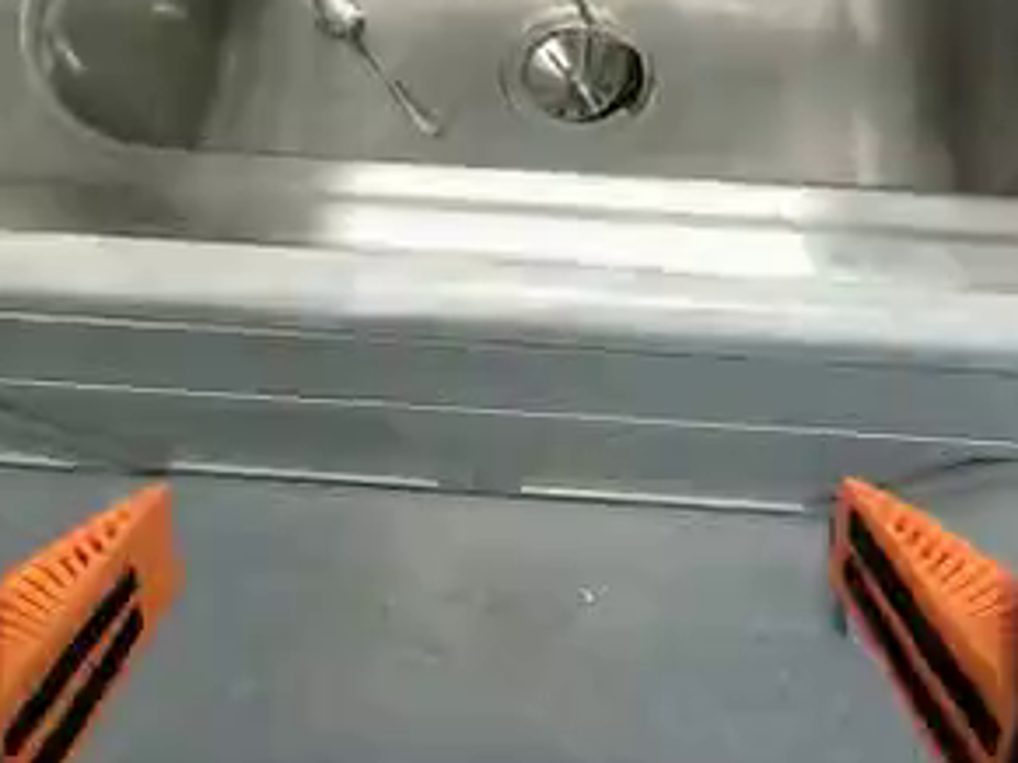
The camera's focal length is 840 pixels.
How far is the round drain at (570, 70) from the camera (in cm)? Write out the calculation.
Actual size ~ 9.2 cm
Endpoints: (523, 56), (647, 94)
Apparent size = sqrt((647 - 523)**2 + (94 - 56)**2) = 130 px
Distance from the camera = focal length * actual size / apparent size = 840 * 9.2 / 130 = 59.4 cm
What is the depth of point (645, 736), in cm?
107.0
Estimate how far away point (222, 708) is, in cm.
103.1
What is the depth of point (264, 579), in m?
1.088
